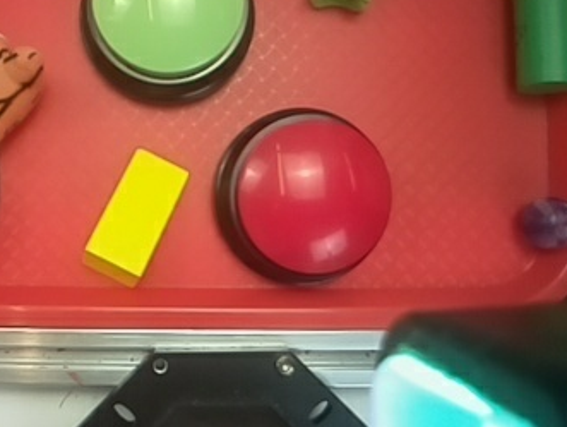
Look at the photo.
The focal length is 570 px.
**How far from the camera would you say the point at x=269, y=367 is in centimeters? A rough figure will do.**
29

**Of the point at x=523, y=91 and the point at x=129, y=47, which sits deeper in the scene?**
point at x=523, y=91

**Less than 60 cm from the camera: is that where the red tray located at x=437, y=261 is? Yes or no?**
Yes.

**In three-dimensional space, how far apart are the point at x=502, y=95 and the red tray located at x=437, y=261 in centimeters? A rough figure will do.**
10

